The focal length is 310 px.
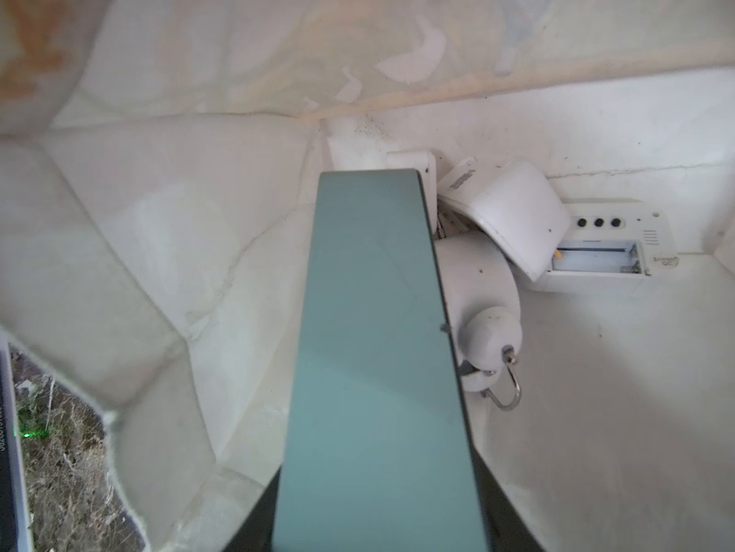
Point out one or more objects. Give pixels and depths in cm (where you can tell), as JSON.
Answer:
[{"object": "white digital clock", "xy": [605, 248], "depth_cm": 18.8}, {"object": "flat teal alarm clock", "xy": [371, 310]}, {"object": "white twin-bell clock", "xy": [476, 296], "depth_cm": 16.3}]

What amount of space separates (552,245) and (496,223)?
1.61 inches

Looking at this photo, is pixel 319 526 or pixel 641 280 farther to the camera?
pixel 641 280

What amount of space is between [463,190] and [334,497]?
155mm

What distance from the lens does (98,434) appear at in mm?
279

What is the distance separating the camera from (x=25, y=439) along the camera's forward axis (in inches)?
11.54

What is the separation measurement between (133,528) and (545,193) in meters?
0.360

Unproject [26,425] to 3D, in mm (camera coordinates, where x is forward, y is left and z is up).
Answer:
(299, 316, -130)

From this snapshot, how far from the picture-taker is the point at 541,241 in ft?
0.554

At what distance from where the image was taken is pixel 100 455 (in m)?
0.271

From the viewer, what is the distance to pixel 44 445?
286 millimetres

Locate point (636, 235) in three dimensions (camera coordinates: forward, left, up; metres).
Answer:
(0.184, -0.166, 0.023)

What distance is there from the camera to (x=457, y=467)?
0.213 ft

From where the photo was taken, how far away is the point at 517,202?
0.165 metres

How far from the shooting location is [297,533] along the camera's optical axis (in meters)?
0.061

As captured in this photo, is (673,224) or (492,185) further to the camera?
(673,224)

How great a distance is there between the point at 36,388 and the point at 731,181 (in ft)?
1.908

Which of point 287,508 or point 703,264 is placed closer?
point 287,508
